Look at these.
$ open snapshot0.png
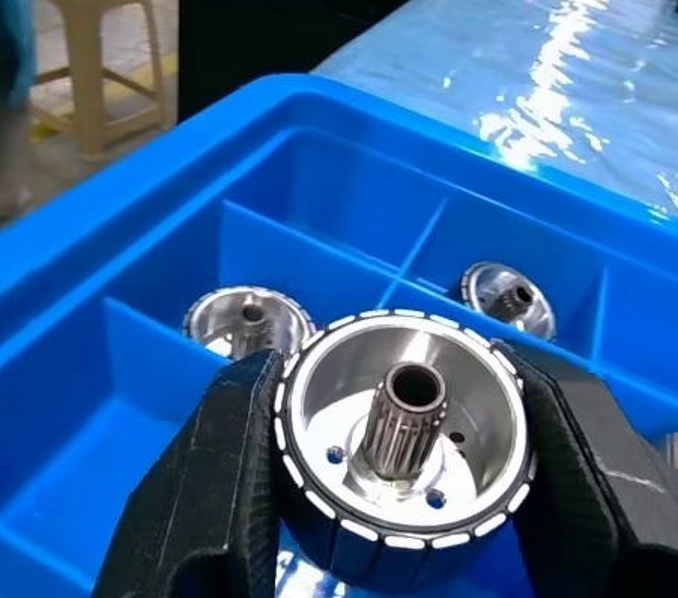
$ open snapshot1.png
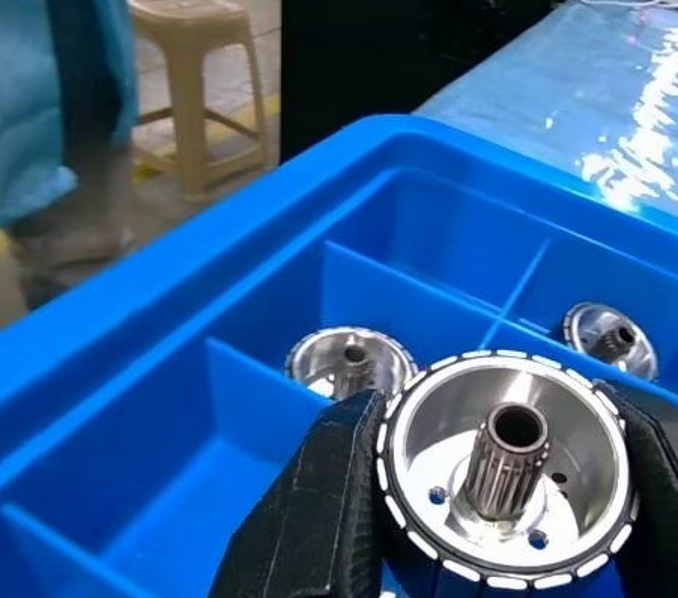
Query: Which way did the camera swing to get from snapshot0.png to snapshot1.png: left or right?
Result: left
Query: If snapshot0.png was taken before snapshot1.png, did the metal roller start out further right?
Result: no
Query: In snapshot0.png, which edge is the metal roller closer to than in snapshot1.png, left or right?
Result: left
